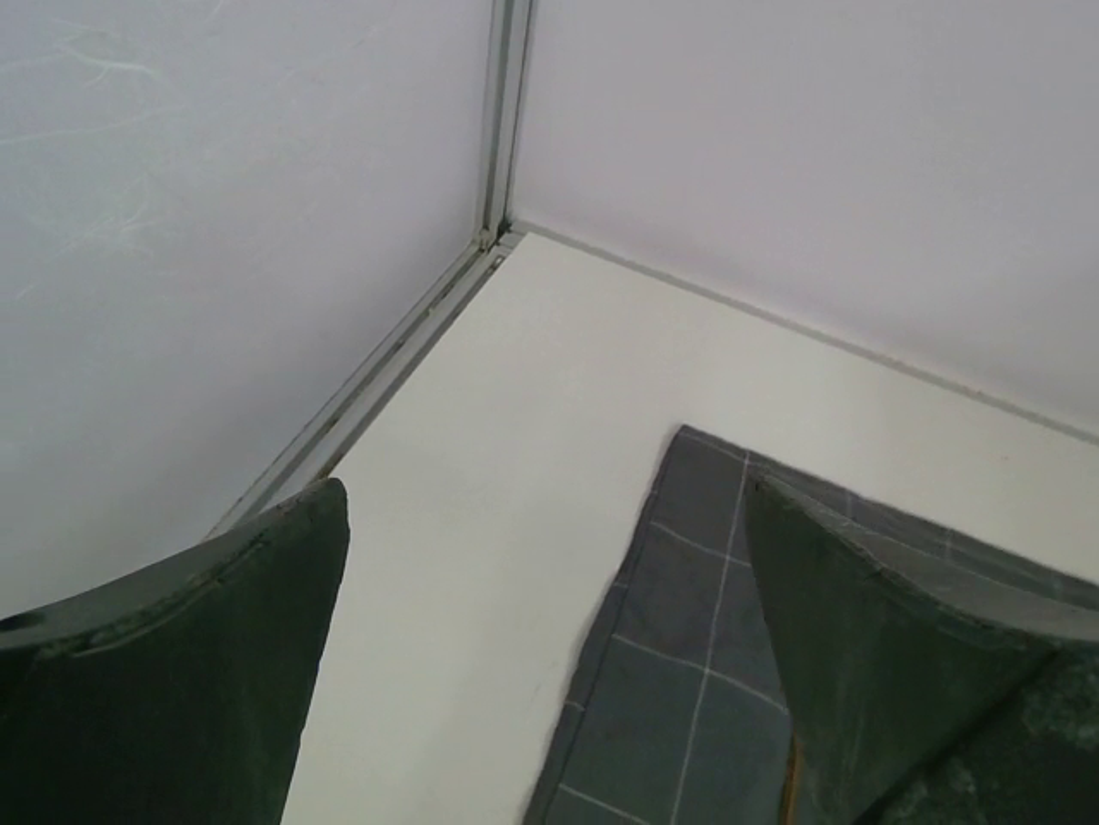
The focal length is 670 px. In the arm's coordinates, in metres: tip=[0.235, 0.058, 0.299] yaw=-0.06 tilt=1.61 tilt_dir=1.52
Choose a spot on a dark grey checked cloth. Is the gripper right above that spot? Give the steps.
Dark grey checked cloth: at (673, 726)
Spot straight below the gripper: (473, 801)
Error right in the image: about 0.117 m
Error up in the image: about 0.043 m
Image right, in the arm's axes = (cos(yaw), sin(yaw)) = (cos(-0.06), sin(-0.06)) = (0.998, -0.060)
Image up, in the arm's axes = (-sin(yaw), cos(yaw)) = (0.060, 0.998)
Move = error right * image right + error up * image up = 0.117 * (0.998, -0.060) + 0.043 * (0.060, 0.998) = (0.119, 0.036) m
Goal = tip + move = (0.235, 0.058) + (0.119, 0.036) = (0.354, 0.094) m
Length of the move = sqrt(0.119^2 + 0.036^2) = 0.124 m
Lined up (within 0.02 m)? 0.124 >= 0.02, so no
